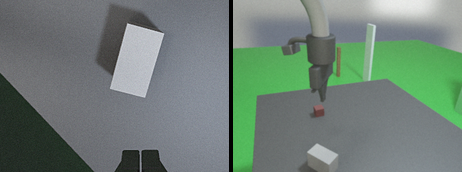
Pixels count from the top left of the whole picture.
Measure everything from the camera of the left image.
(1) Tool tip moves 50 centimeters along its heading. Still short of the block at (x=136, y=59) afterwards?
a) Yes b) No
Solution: b)
